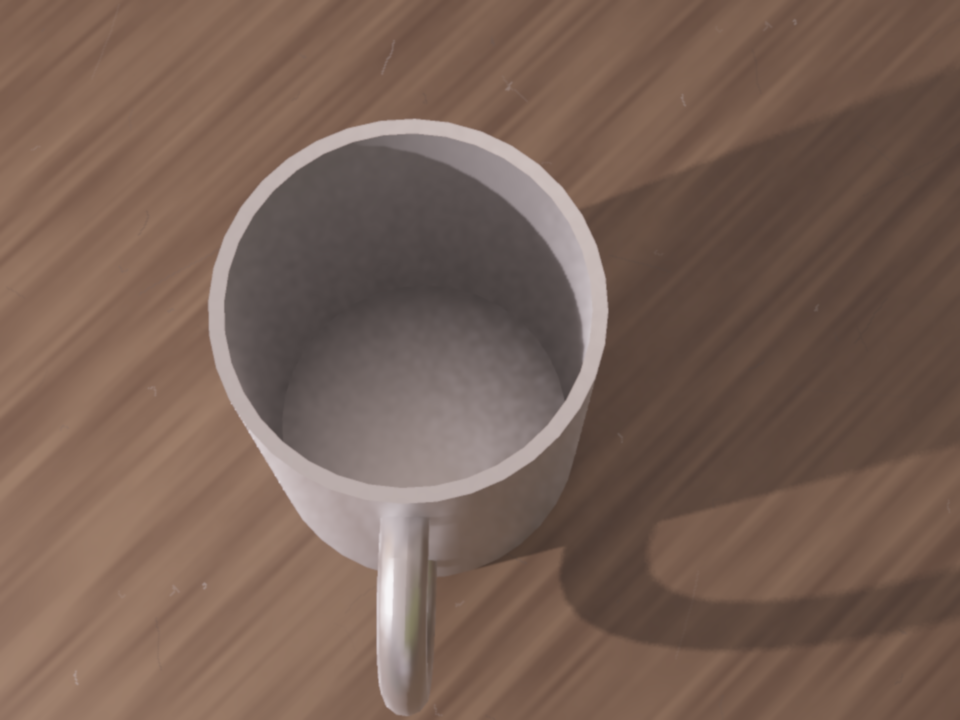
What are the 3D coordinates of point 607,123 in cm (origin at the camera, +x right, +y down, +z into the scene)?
(3.4, -6.3, 47.2)

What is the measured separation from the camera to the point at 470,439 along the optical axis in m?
0.447

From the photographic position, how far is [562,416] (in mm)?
340

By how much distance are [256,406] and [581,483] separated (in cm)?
10.0

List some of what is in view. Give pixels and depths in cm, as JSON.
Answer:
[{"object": "mug", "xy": [411, 356], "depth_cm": 45.2}]

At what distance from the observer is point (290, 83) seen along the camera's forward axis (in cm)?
47.5

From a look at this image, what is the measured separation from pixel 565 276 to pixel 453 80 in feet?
0.374

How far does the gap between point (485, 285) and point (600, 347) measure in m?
0.104

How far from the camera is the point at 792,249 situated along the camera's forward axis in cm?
46.3

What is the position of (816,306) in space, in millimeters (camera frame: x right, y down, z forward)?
(87, -14, 460)

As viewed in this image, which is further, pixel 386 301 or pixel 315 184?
pixel 386 301

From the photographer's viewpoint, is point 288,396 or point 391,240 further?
point 288,396

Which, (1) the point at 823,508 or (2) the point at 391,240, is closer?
(2) the point at 391,240

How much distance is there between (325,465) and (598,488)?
69 millimetres

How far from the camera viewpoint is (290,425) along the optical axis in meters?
0.448

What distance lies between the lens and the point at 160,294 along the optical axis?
1.510ft

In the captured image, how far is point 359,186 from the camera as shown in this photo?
379 mm

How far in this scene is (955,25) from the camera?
47.9cm
